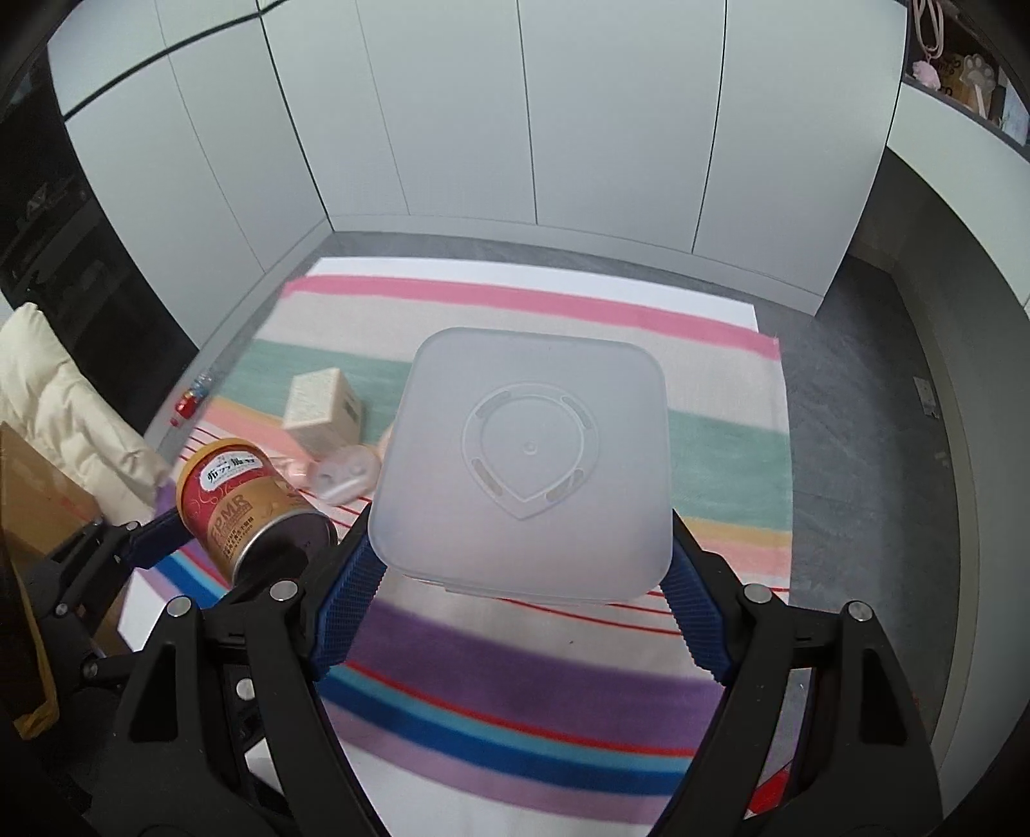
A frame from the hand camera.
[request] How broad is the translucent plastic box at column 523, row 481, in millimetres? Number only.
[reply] 80
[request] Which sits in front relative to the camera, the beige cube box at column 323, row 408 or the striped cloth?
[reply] striped cloth
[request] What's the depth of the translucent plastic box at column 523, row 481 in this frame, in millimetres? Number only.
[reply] 103
